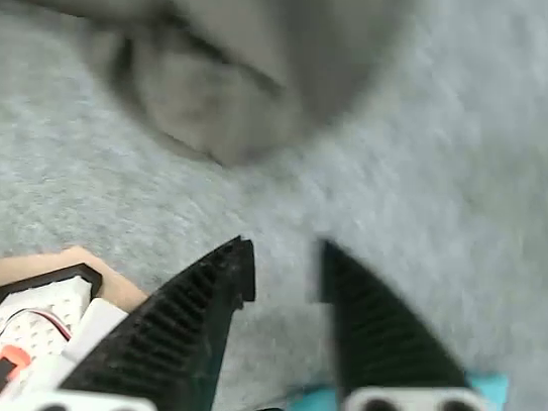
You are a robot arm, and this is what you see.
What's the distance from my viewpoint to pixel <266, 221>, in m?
0.25 m
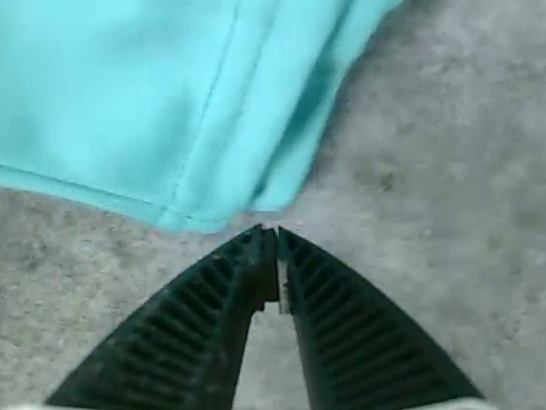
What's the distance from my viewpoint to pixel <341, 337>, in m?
0.10 m
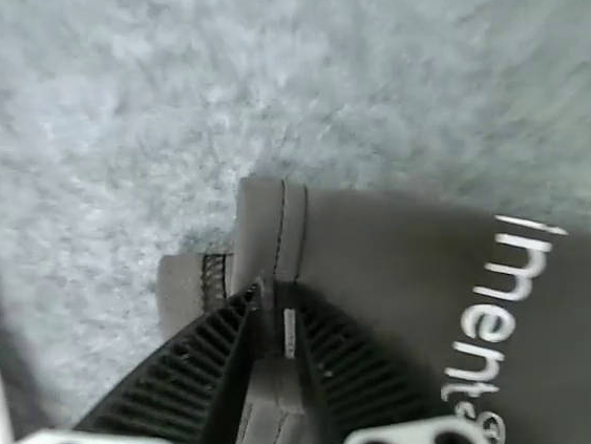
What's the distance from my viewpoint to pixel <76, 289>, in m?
0.13 m
